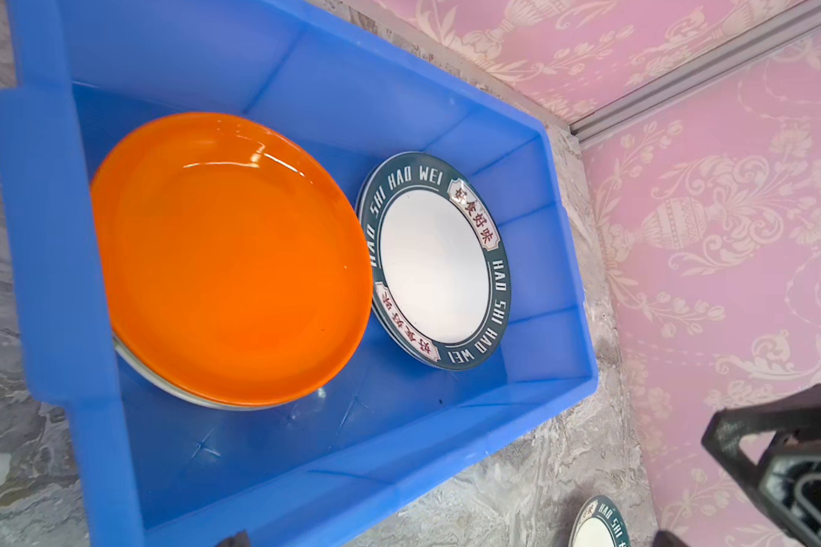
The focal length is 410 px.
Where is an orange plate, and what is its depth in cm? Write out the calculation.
Location: (230, 260)
Opposite edges: (211, 113), (259, 408)
Size in the image = sqrt((259 - 211)^2 + (408 - 113)^2) = 299 px
Real size: about 14.6 cm
Depth = focal length * real size / size in the image = 410 * 14.6 / 299 = 20.0 cm
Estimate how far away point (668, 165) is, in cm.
69.3
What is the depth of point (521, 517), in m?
0.422
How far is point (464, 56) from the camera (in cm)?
52.0
